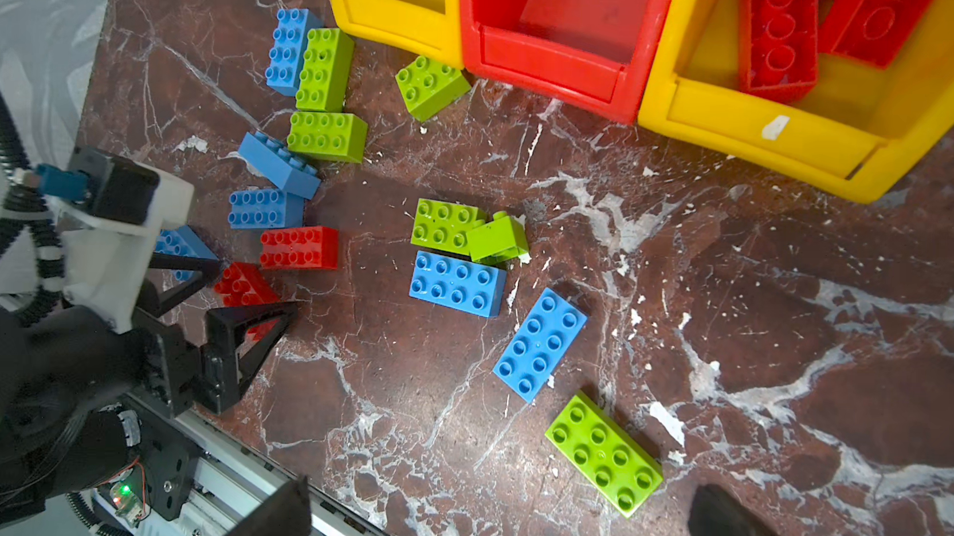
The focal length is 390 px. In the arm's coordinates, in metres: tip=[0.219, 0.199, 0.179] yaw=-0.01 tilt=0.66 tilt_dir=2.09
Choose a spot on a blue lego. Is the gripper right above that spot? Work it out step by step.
Blue lego: pixel (552, 326)
Going straight down, the gripper lands at: (585, 384)
Gap right in the image ≈ -0.017 m
Gap up in the image ≈ 0.037 m
Image right, in the arm's axes = (cos(yaw), sin(yaw)) = (cos(-0.01), sin(-0.01)) = (1.000, -0.010)
Image up, in the arm's axes = (-sin(yaw), cos(yaw)) = (0.010, 1.000)
Move = gap right × image right + gap up × image up = -0.017 × (1.000, -0.010) + 0.037 × (0.010, 1.000) = (-0.017, 0.037) m
New position = tip + move = (0.219, 0.199) + (-0.017, 0.037) = (0.202, 0.236) m
Distance to move = √((-0.017)² + 0.037²) = 0.041 m
Lined up (within 0.02 m)? 0.041 ≥ 0.02, so no
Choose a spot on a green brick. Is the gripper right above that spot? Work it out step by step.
Green brick: pixel (591, 440)
Going straight down, the gripper lands at: (585, 384)
Gap right in the image ≈ 0.005 m
Gap up in the image ≈ -0.026 m
Image right, in the arm's axes = (cos(yaw), sin(yaw)) = (cos(-0.01), sin(-0.01)) = (1.000, -0.010)
Image up, in the arm's axes = (-sin(yaw), cos(yaw)) = (0.010, 1.000)
Move = gap right × image right + gap up × image up = 0.005 × (1.000, -0.010) + (-0.026) × (0.010, 1.000) = (0.005, -0.026) m
New position = tip + move = (0.219, 0.199) + (0.005, -0.026) = (0.224, 0.173) m
Distance to move = √(0.005² + (-0.026)²) = 0.026 m
Lined up (within 0.02 m)? 0.026 ≥ 0.02, so no
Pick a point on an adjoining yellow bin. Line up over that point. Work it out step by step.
Adjoining yellow bin: pixel (858, 97)
Going straight down, the gripper lands at: (585, 384)
Gap right in the image ≈ 0.148 m
Gap up in the image ≈ 0.152 m
Image right, in the arm's axes = (cos(yaw), sin(yaw)) = (cos(-0.01), sin(-0.01)) = (1.000, -0.010)
Image up, in the arm's axes = (-sin(yaw), cos(yaw)) = (0.010, 1.000)
Move = gap right × image right + gap up × image up = 0.148 × (1.000, -0.010) + 0.152 × (0.010, 1.000) = (0.150, 0.151) m
New position = tip + move = (0.219, 0.199) + (0.150, 0.151) = (0.369, 0.350) m
Distance to move = √(0.150² + 0.151²) = 0.213 m
Lined up before moving (within 0.02 m)? 0.213 ≥ 0.02, so no
